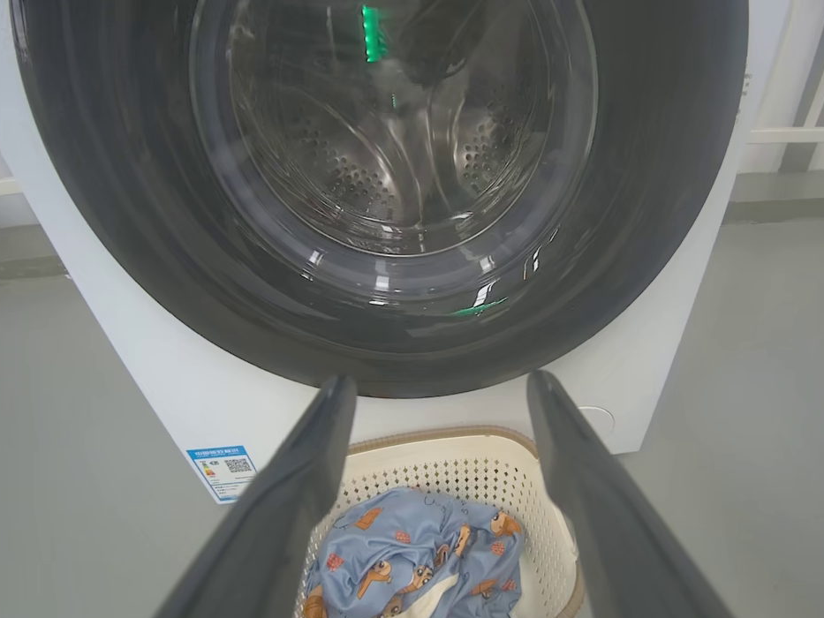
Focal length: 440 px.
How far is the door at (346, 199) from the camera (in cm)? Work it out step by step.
Physical size ≈ 46.9 cm
Endpoints: (72, 199), (702, 199)
Apparent size = 702 - 72 = 630 px
Depth = focal length * physical size / apparent size = 440 * 46.9 / 630 = 32.8 cm
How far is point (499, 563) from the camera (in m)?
0.452
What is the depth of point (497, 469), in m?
0.526
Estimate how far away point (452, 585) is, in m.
0.411
